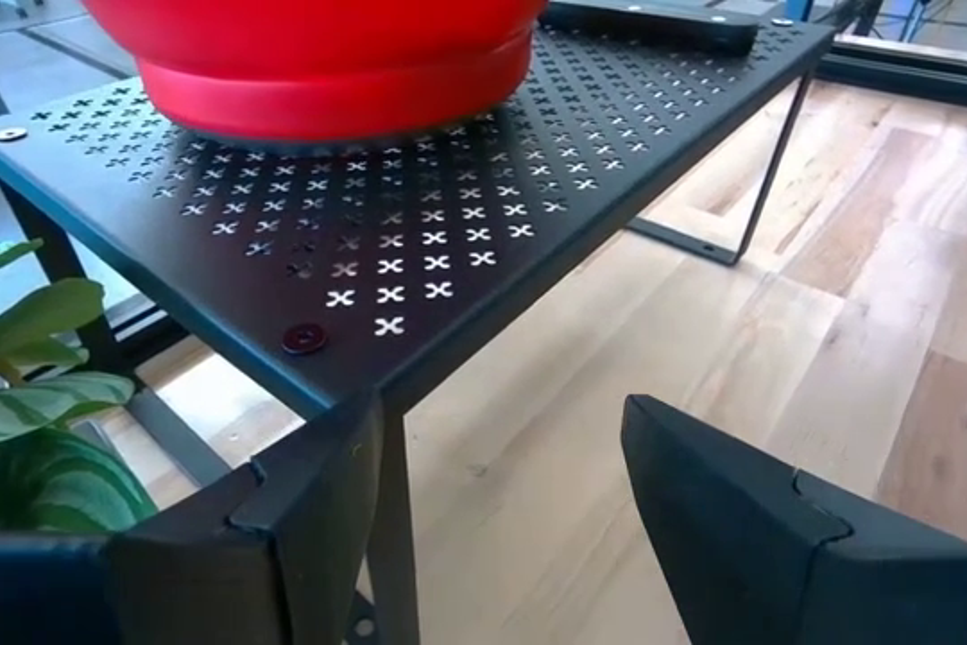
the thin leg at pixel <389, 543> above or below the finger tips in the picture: below
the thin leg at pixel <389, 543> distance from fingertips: 6.3 cm
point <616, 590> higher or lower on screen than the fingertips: lower
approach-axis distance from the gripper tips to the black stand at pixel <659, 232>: 30.2 cm
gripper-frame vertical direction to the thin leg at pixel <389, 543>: down
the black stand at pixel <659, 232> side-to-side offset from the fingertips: right: 13.3 cm
